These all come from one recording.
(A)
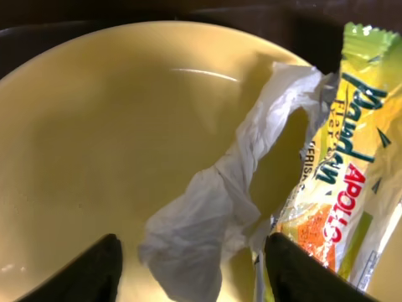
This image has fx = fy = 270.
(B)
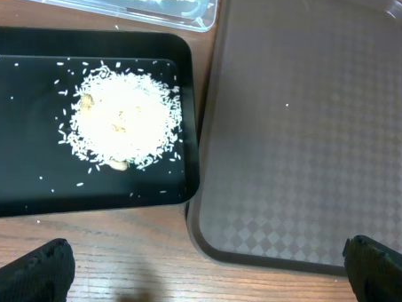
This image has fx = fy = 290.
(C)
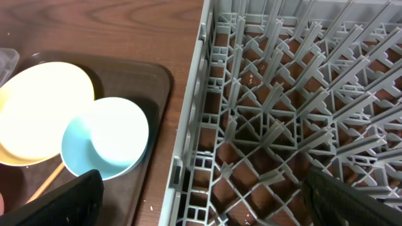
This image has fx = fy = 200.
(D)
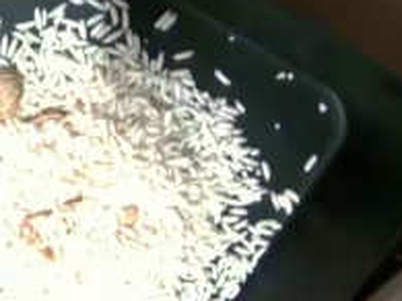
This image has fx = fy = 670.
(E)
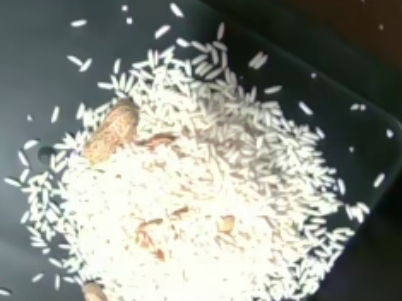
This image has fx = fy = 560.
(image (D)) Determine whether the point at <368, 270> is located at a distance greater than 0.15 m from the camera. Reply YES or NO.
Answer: YES
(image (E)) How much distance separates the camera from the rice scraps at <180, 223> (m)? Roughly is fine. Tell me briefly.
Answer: Roughly 0.22 m from the viewpoint.
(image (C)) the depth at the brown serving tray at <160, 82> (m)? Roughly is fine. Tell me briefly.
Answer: 0.36 m, roughly.
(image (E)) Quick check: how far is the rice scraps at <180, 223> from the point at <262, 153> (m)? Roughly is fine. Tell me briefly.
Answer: Around 0.04 m.
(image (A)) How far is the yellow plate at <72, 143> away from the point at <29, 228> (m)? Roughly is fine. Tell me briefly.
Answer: 0.04 m or so.
